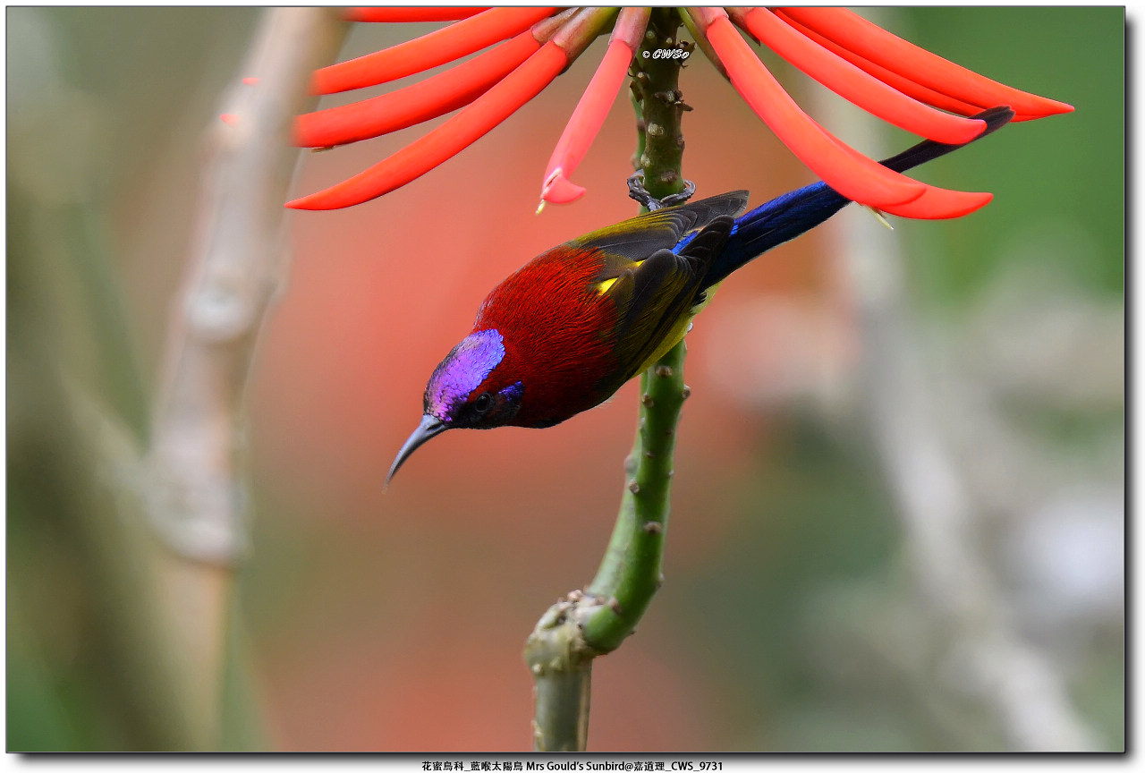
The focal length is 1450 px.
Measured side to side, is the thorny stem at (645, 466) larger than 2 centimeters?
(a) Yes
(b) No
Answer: b
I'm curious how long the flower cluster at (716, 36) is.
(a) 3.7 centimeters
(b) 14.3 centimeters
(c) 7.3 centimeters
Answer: b
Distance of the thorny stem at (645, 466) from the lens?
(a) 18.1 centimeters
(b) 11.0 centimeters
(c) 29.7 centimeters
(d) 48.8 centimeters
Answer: c
